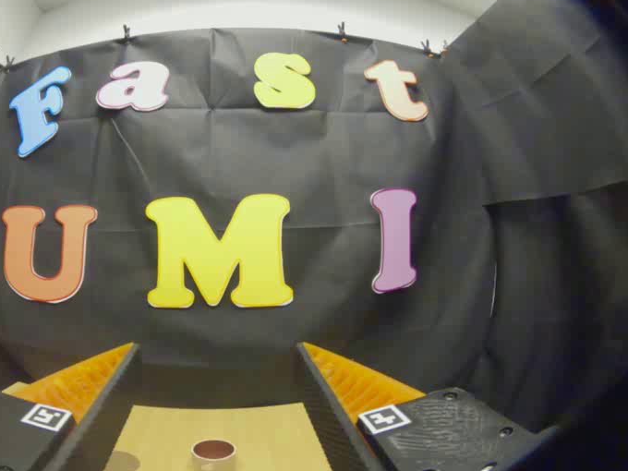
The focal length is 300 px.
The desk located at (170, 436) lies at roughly 18.4 inches from the camera.
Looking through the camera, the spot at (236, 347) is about 22.2 inches away.
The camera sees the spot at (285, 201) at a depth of 24.7 inches.
